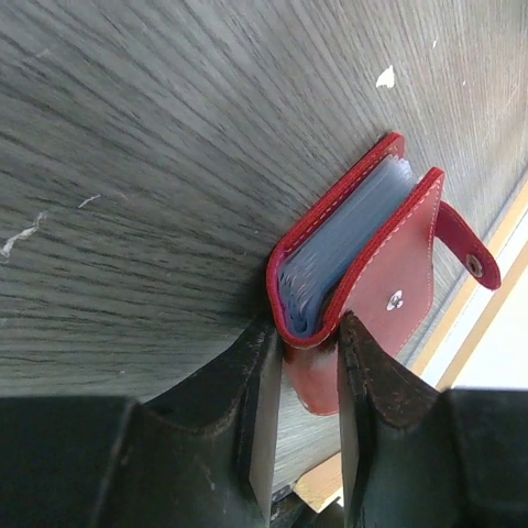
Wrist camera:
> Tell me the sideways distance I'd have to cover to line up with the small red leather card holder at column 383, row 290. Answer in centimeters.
2.5 centimeters to the right.
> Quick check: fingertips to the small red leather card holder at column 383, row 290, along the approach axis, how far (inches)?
About 0.4 inches.
